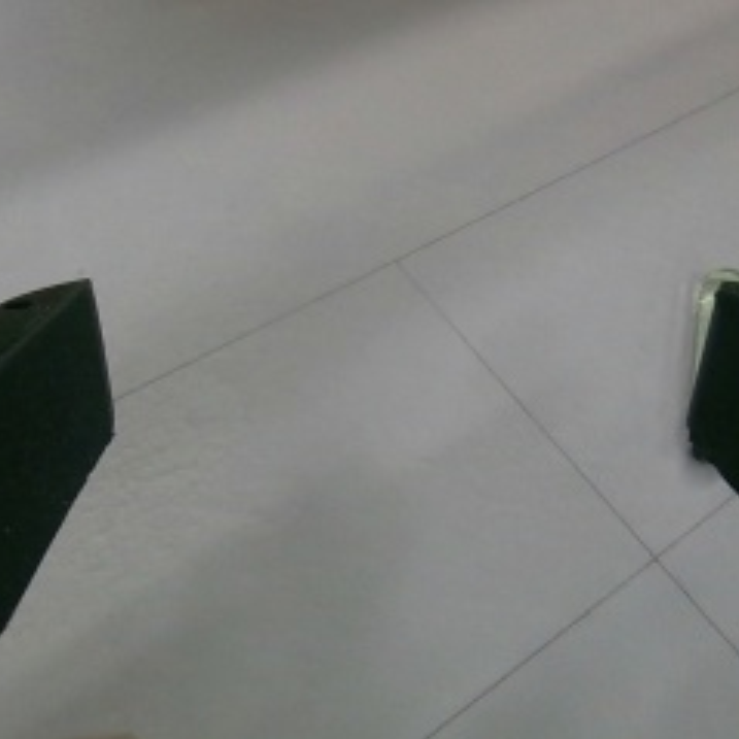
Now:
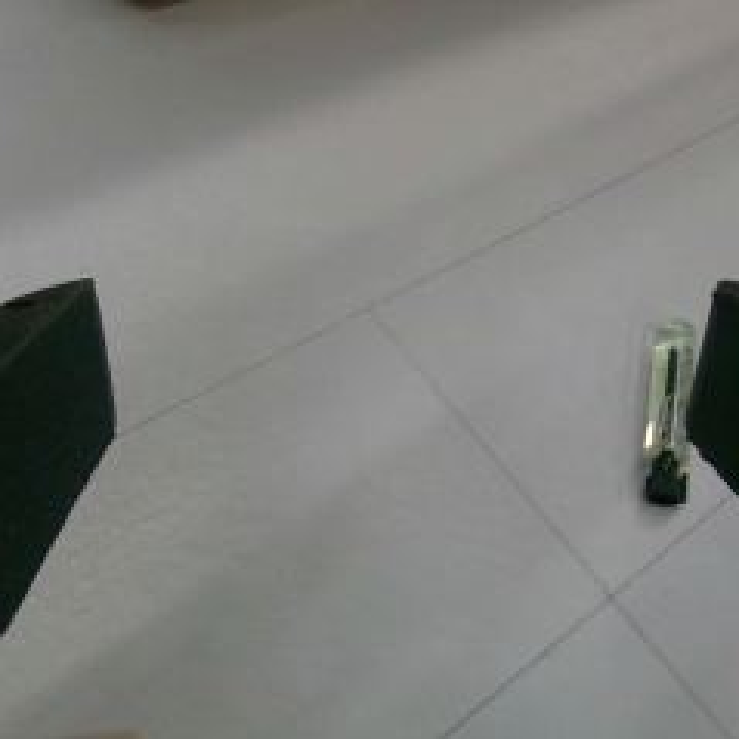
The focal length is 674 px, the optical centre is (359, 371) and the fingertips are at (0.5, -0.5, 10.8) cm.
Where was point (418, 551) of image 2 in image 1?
[448, 509]
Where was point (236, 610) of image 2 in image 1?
[256, 567]
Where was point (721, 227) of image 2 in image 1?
out of view
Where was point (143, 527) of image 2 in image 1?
[160, 481]
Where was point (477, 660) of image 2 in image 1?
[512, 622]
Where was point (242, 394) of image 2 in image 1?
[263, 347]
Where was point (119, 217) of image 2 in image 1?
[137, 172]
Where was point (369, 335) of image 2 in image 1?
[397, 287]
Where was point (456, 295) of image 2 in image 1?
[487, 246]
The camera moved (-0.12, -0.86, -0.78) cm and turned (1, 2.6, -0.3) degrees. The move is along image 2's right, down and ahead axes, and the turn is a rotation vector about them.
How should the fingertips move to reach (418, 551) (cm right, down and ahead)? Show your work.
Match in image 1: (448, 509)
Lens distortion: small
With the camera's turn undone = (448, 509) rotated by (-1, -2.6, 0.3) degrees = (417, 521)
Parallax in y = 521 - 551 = -30 px
Pixels from centre = 521 - 371 = 150 px
Depth = (focal length * move down - pixels from centre * move ahead) / parallax = (674 * (-0.86) - 150 * (-0.78)) / (-30) = (-579.64 - (-117)) / (-30) = -462.64 / (-30) = 15.4 cm
Right of the camera = (x - centre x) * depth / focal length = (418 - 359) * 15.4 / 674 = 1.3 cm
Down from the camera = (y - centre y) * depth / focal length = (551 - 371) * 15.4 / 674 = 4.1 cm
From the fingertips = (right, down, depth) - fingertips = (1.3, 4.1, 15.4) - (0.5, -0.5, 10.8) = (0.8, 4.6, 4.6) cm
Would the fingertips close on that exact spot? no
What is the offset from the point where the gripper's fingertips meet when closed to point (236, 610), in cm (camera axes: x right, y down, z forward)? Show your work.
Match in image 1: (256, 567)
Lens distortion: small
With the camera's turn undone = (256, 567) rotated by (-1, -2.6, 0.3) degrees = (223, 581)
Parallax in y = 581 - 610 = -29 px
Pixels from centre = 581 - 371 = 210 px
Depth = (focal length * move down - pixels from centre * move ahead) / parallax = (674 * (-0.86) - 210 * (-0.78)) / (-29) = (-579.64 - (-163.8)) / (-29) = -415.84 / (-29) = 14.3 cm
Right of the camera = (x - centre x) * depth / focal length = (236 - 359) * 14.3 / 674 = -2.6 cm
Down from the camera = (y - centre y) * depth / focal length = (610 - 371) * 14.3 / 674 = 5.1 cm
From the fingertips = (right, down, depth) - fingertips = (-2.6, 5.1, 14.3) - (0.5, -0.5, 10.8) = (-3.1, 5.6, 3.5) cm
Would the fingertips close on that exact spot? no
